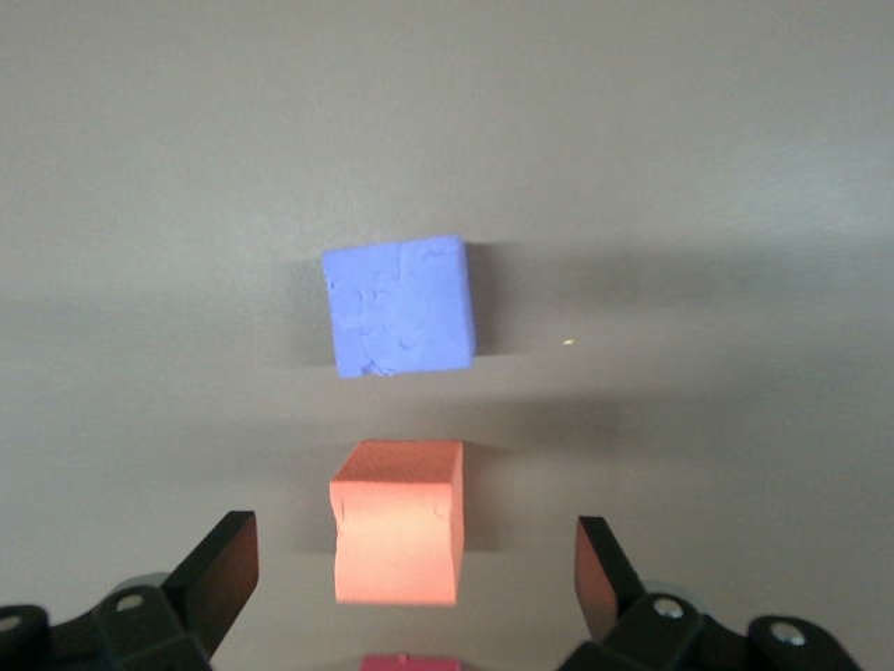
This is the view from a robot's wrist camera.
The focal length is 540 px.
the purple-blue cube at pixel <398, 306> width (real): 0.063 m
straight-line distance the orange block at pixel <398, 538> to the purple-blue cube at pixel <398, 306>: 0.110 m
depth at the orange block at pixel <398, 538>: 0.255 m
